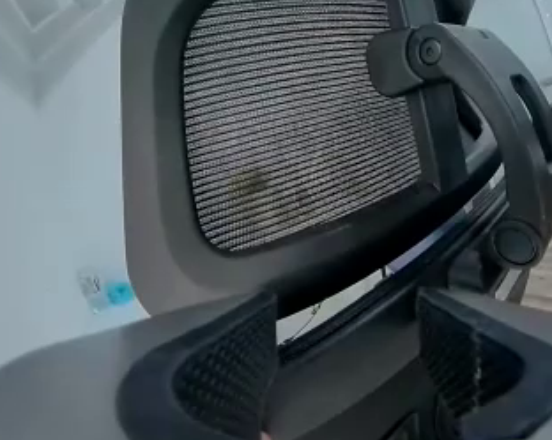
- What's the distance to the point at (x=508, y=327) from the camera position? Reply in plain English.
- Somewhere near 1.9 inches.
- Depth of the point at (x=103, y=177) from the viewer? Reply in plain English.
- I'd say 40.5 inches.
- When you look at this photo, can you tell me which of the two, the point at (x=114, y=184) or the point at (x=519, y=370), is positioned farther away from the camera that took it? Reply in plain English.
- The point at (x=114, y=184) is further away.
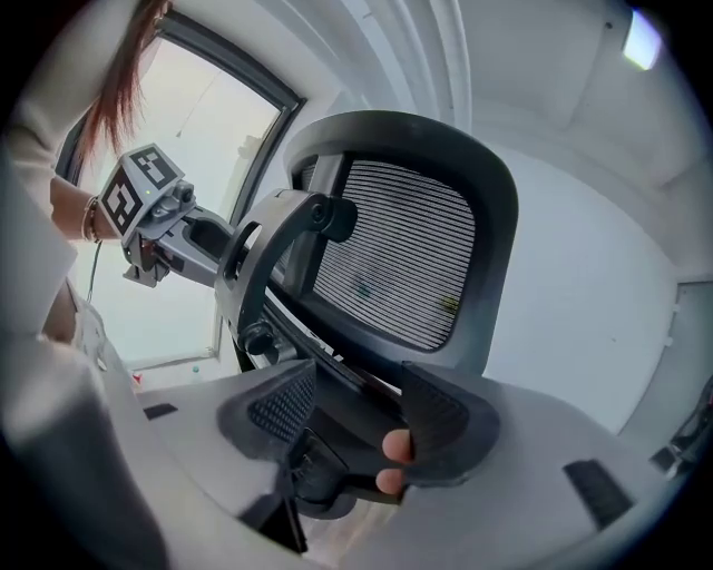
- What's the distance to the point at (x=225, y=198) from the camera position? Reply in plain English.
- Somewhere near 25.6 inches.
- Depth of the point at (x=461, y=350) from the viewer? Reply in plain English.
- I'd say 4.0 inches.
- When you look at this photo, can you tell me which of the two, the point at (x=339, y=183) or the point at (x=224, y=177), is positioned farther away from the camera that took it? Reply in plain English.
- The point at (x=224, y=177) is further away.
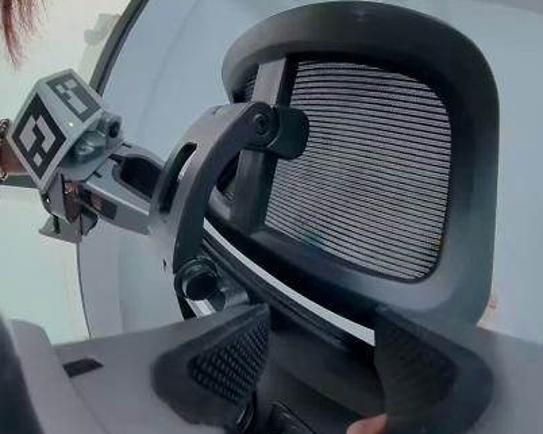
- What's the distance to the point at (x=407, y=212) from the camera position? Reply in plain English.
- Somewhere near 3.8 inches.
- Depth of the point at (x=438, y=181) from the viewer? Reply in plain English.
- I'd say 3.4 inches.
